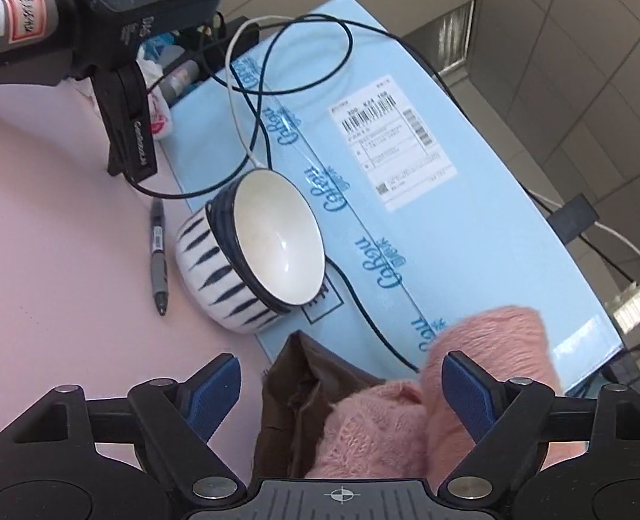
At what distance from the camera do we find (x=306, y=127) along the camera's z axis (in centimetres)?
41.8

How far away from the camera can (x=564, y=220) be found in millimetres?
432

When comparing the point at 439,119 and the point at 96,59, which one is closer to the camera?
the point at 96,59

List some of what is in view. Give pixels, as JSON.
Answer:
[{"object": "brown garment", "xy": [293, 407]}]

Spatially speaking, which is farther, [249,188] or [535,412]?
[249,188]

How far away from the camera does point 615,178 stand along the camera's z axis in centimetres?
267.8

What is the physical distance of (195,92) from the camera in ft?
1.513

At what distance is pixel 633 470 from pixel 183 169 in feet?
1.501

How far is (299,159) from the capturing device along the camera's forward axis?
41.5 cm

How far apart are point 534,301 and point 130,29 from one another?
1.158ft

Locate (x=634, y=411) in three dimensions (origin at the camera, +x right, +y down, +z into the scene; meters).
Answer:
(0.070, 0.035, 0.075)

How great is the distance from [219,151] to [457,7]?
10.906 feet

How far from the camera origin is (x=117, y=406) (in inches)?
3.44

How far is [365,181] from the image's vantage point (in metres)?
0.396

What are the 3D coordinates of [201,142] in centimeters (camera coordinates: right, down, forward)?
(-12.8, -12.5, 44.5)

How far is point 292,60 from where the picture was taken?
431mm

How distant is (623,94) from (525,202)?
8.380 ft
